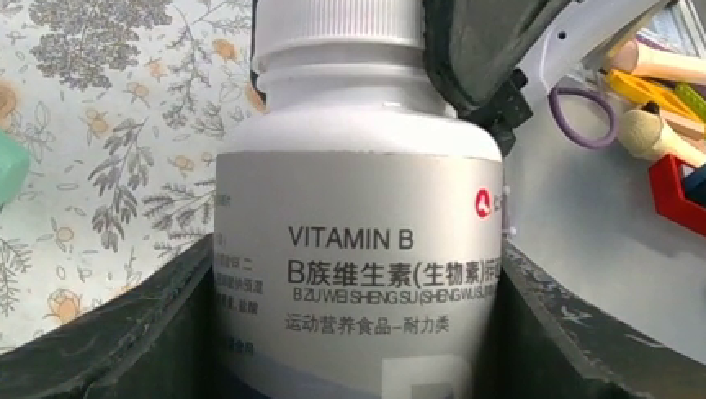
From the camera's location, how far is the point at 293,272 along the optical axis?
0.103m

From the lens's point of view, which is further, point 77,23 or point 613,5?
point 77,23

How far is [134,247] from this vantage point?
0.445m

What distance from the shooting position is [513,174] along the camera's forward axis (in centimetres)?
65.9

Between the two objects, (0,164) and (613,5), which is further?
(613,5)

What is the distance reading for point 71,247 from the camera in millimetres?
425

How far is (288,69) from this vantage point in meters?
0.112

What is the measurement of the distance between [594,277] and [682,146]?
22.2 cm

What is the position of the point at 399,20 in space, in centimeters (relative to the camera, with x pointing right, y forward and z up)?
(0.7, 10.8, 2.8)

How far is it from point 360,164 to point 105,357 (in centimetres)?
4.2

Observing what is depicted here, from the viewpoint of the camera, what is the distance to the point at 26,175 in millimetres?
418

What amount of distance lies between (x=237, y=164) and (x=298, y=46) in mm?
21

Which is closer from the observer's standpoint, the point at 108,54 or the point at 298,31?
the point at 298,31

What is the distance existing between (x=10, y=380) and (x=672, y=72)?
912 mm

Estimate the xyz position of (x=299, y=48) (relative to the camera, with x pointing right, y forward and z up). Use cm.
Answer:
(-0.8, 11.0, 2.4)

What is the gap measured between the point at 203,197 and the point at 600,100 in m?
0.507

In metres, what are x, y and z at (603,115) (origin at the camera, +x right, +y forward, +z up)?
(0.287, 0.794, 0.097)

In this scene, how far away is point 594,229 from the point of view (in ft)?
2.191

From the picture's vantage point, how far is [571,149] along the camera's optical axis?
2.386ft

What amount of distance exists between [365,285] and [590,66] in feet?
2.640

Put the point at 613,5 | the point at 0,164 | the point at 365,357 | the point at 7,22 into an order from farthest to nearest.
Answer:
the point at 7,22 → the point at 613,5 → the point at 0,164 → the point at 365,357

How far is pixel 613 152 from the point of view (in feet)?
2.492

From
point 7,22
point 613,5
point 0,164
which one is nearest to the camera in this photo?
point 0,164
